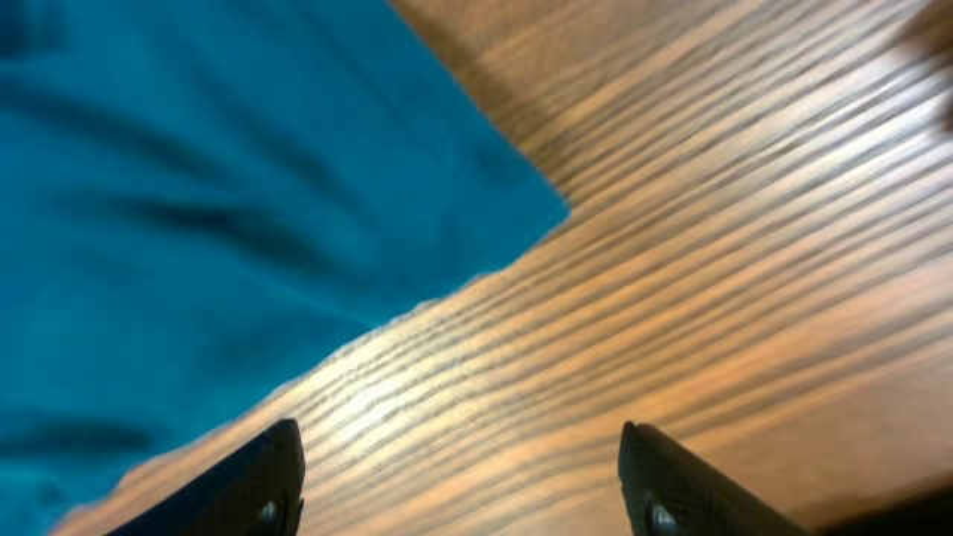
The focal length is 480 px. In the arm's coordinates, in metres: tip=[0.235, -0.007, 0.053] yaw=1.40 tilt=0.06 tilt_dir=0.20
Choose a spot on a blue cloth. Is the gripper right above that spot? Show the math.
Blue cloth: pixel (265, 186)
Spot straight below the gripper: (468, 277)
Error right in the image ≈ -0.059 m
Error up in the image ≈ 0.030 m
Image right, in the arm's axes = (cos(yaw), sin(yaw)) = (cos(1.40), sin(1.40)) = (0.170, 0.985)
Image up, in the arm's axes = (-sin(yaw), cos(yaw)) = (-0.985, 0.170)
Move = error right × image right + error up × image up = -0.059 × (0.170, 0.985) + 0.030 × (-0.985, 0.170) = (-0.040, -0.053) m
New position = tip + move = (0.235, -0.007) + (-0.040, -0.053) = (0.195, -0.060) m
Distance to move = √((-0.040)² + (-0.053)²) = 0.066 m
Lined up (within 0.02 m)? 0.066 ≥ 0.02, so no
